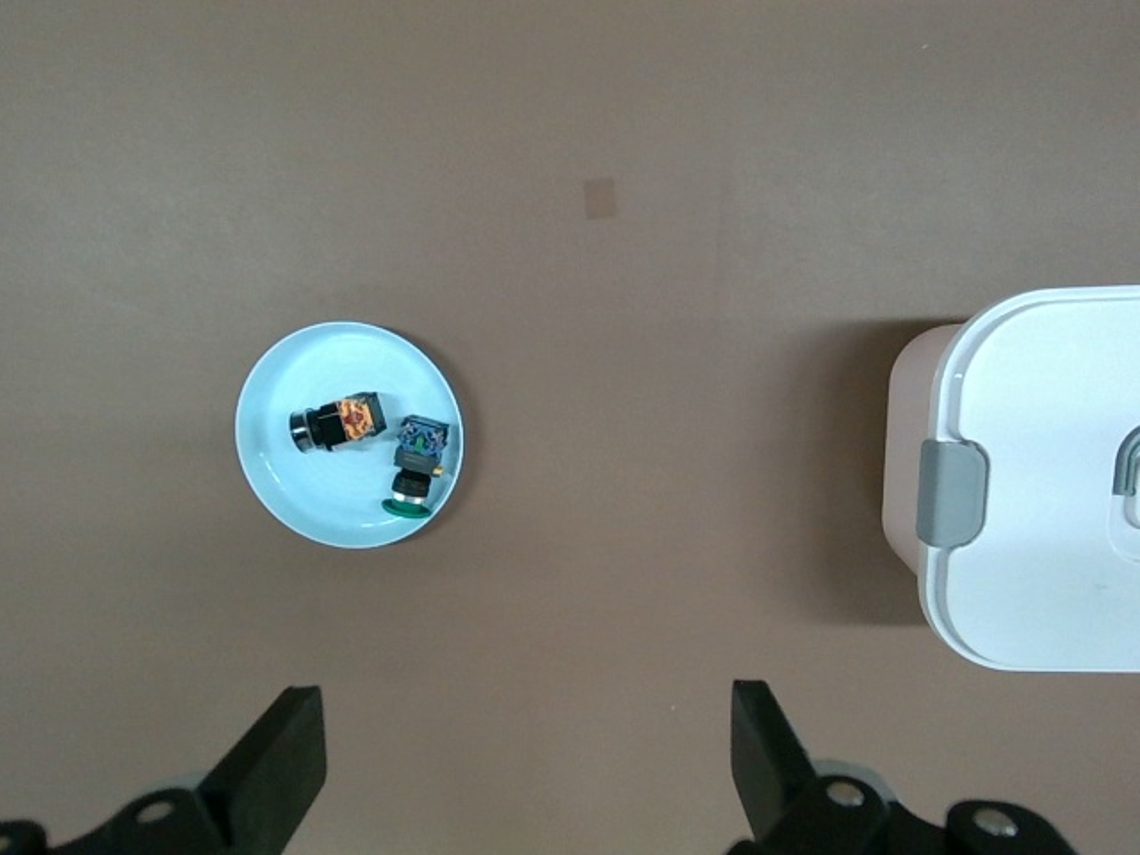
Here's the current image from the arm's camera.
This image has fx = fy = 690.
Please report the distance between the lens and the orange switch. In millimetres, please. Roughly is fine. Answer: 539mm.
From the camera, how far is the plate, in millimetres? Roughly is fine. Answer: 578mm.
What's the minimum gripper opening that fits around the plate, in millimetres? Roughly is fine. Answer: 185mm.
Estimate how far the orange switch @ (337,423) lies from the plate @ (285,487) in the physical scene. In millimetres, please. Roughly is fine. Answer: 87mm.
